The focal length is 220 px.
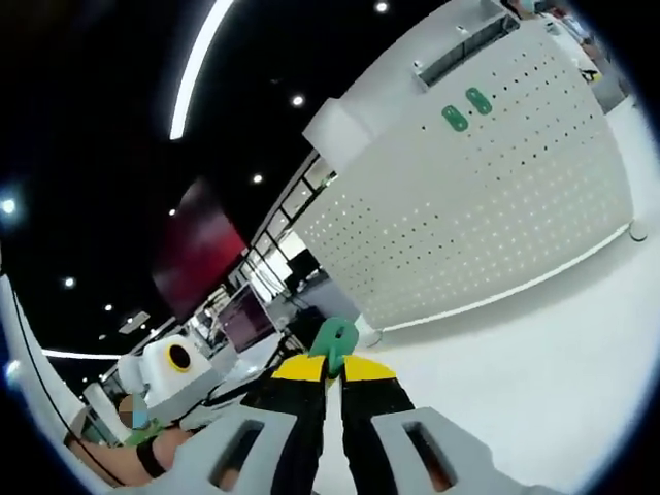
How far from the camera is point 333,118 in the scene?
2478 millimetres

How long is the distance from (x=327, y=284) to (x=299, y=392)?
7.578 ft

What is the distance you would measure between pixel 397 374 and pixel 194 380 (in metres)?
0.358

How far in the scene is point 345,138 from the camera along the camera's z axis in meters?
2.540

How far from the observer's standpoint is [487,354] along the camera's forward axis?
24.9 centimetres

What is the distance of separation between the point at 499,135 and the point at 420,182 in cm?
15.8

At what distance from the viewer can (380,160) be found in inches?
13.52

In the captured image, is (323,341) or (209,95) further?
(209,95)

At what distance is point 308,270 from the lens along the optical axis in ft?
10.099

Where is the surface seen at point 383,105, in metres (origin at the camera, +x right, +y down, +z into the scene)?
(0.634, -1.904, 2.264)

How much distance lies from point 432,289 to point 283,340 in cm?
57.1

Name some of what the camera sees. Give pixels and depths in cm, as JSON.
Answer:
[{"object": "pegboard", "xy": [496, 217], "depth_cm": 27.2}]

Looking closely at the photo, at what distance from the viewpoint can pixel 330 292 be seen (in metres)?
2.393

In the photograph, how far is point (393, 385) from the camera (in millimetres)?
75

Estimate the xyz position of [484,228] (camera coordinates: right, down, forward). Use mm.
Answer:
(246, -43, 294)

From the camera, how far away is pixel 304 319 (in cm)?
263.3

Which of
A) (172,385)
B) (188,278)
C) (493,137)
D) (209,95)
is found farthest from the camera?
(209,95)

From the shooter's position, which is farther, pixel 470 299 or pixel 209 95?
pixel 209 95
